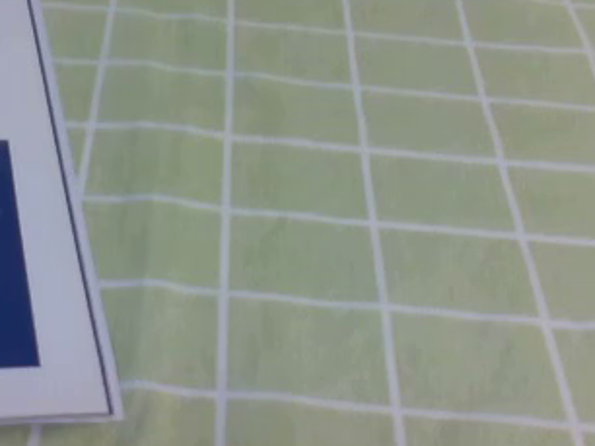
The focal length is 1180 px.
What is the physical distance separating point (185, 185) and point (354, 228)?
58 mm

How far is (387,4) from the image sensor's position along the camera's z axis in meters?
0.512

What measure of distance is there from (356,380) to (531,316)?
6.7cm

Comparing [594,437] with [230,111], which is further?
[230,111]

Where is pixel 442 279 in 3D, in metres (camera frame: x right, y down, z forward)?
(0.046, 0.018, 0.379)

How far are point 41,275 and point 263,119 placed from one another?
124 millimetres

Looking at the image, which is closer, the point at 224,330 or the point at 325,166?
the point at 224,330

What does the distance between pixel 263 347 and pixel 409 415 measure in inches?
1.79

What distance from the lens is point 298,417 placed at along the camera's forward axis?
32.5 cm

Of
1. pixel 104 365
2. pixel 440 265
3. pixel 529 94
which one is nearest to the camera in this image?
pixel 104 365

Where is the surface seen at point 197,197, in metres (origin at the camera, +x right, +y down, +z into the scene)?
(-0.033, -0.008, 0.390)

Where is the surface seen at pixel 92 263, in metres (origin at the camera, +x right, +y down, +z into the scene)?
(-0.062, 0.012, 0.355)

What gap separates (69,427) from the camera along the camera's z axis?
1.009ft

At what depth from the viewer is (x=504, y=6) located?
52.5cm

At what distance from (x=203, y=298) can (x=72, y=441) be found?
6.8cm

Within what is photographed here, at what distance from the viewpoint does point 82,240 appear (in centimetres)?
36.0

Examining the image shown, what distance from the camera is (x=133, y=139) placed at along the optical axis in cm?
41.0

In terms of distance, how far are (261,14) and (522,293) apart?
17.7 cm

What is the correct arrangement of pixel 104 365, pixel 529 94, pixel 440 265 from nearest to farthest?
pixel 104 365 < pixel 440 265 < pixel 529 94

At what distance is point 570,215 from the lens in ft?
1.366

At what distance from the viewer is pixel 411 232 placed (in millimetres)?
396

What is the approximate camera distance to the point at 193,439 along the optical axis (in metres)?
0.312

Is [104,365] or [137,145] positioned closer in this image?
[104,365]
